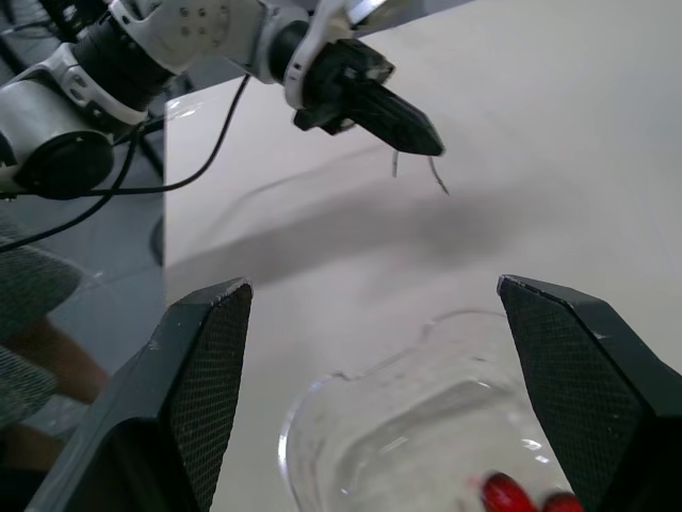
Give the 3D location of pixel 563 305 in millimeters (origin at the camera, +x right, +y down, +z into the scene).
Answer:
(40, 9, 75)

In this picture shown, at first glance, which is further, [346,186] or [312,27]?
[346,186]

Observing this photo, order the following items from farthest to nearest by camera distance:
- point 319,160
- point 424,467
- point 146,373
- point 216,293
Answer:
point 319,160 → point 424,467 → point 216,293 → point 146,373

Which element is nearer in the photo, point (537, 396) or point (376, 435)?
point (537, 396)

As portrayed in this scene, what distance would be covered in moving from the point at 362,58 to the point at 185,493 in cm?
29.1

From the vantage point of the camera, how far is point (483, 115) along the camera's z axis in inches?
18.81

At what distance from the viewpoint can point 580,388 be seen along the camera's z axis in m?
0.069

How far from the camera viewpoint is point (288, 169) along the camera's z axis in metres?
0.489

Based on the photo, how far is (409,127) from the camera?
29.3 centimetres

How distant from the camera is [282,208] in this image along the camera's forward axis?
44.6cm

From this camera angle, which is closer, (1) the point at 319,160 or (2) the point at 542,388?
(2) the point at 542,388

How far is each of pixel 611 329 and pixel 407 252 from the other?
0.302 m

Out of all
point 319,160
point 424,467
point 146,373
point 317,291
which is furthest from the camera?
point 319,160

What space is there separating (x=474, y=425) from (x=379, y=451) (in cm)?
6.4

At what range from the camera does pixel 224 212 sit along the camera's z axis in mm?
464

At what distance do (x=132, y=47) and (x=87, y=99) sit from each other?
0.051 meters

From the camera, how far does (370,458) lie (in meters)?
0.268

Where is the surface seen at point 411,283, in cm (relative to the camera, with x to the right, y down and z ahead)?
(5.9, 2.1, 34.7)

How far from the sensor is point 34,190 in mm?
306

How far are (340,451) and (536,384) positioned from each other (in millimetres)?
218

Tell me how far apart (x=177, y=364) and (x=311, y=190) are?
0.404 m

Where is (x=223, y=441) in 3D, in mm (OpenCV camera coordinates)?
(-22, 34, 76)

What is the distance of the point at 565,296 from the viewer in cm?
7.8
